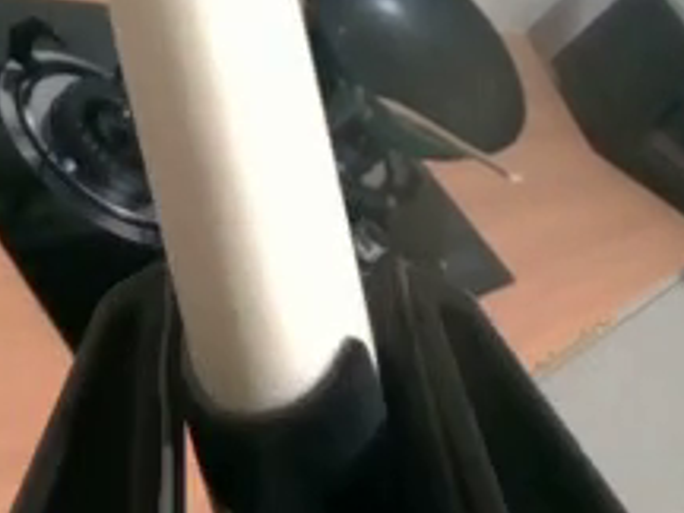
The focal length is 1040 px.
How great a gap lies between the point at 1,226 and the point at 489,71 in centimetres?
74.8

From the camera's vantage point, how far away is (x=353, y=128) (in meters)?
1.046

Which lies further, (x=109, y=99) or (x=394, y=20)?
(x=394, y=20)

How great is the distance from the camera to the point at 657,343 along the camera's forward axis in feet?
5.676

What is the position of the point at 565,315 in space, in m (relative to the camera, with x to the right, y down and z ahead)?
(0.264, 0.073, 1.282)

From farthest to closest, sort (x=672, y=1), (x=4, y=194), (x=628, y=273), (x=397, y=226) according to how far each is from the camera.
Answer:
(x=672, y=1)
(x=628, y=273)
(x=397, y=226)
(x=4, y=194)

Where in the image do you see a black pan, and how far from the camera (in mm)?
(419,39), 1256 mm

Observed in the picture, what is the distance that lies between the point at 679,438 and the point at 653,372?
0.369ft

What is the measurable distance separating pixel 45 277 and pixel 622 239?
45.88 inches

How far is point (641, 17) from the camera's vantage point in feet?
6.476

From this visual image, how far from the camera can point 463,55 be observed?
1.273 meters

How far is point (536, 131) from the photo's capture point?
67.50 inches

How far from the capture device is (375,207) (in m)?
1.053

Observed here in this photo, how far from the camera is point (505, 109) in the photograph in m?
1.234

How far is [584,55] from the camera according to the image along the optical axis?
2.009 meters

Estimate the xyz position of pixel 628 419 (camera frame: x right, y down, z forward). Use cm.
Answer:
(46.0, 26.8, 172.4)

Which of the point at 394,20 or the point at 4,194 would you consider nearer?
the point at 4,194

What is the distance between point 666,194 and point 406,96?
947mm
